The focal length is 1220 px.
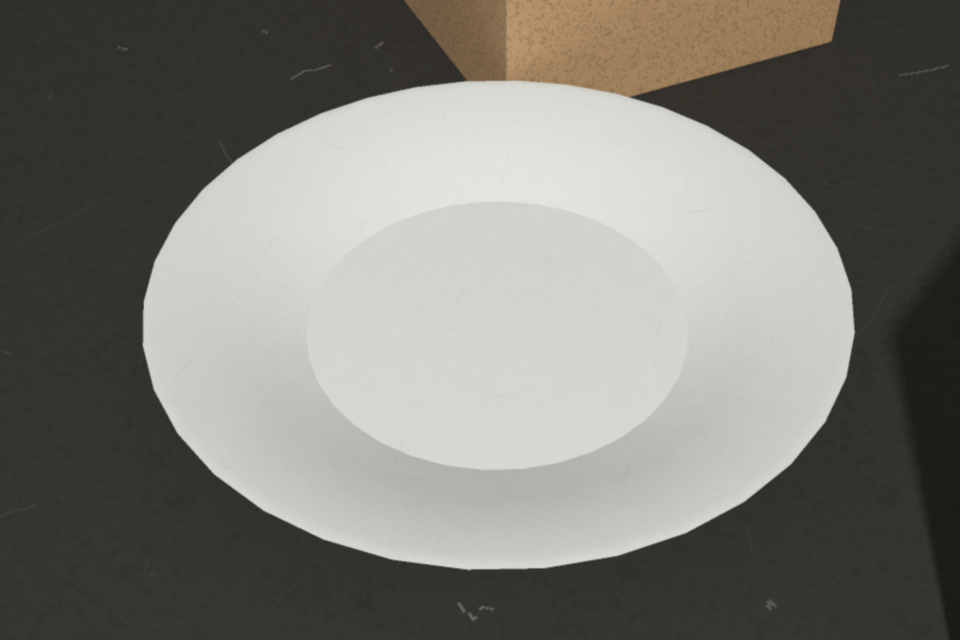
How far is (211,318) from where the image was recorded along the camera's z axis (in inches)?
11.40

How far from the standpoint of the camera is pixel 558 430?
27.6 cm

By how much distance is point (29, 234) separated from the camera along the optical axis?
1.098ft

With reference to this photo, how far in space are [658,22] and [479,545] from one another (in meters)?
0.189

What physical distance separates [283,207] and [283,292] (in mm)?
28

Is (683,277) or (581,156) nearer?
(683,277)

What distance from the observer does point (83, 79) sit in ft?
1.277

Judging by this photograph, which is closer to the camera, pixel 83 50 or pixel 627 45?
pixel 627 45

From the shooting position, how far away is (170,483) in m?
0.272

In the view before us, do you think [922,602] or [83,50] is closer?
[922,602]

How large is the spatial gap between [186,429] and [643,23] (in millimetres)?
187

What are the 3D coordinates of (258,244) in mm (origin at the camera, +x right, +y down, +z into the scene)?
(-57, -19, 312)

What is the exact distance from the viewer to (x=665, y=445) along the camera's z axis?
0.266 metres

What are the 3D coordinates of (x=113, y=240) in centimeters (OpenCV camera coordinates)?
(-10.0, -2.2, 33.2)

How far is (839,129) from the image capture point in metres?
0.364

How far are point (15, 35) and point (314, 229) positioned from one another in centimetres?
16.0

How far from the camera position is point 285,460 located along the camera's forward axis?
10.15 inches
